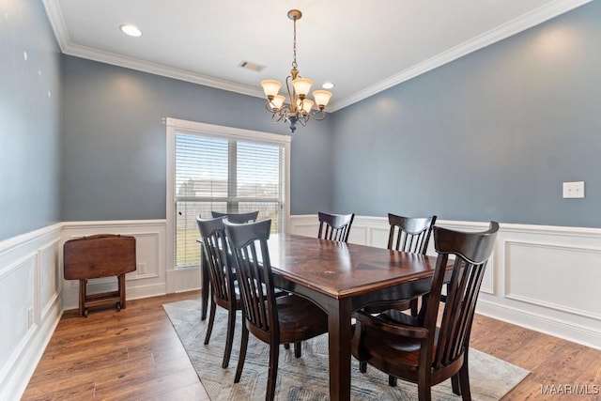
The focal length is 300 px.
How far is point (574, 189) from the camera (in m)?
2.361
